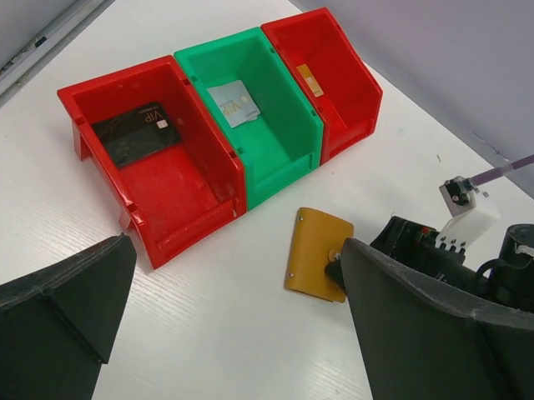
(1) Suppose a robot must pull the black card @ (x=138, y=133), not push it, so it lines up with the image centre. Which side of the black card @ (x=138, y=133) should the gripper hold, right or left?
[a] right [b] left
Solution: [a] right
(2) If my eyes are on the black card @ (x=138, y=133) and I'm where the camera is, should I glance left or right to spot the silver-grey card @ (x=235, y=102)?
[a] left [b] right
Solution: [b] right
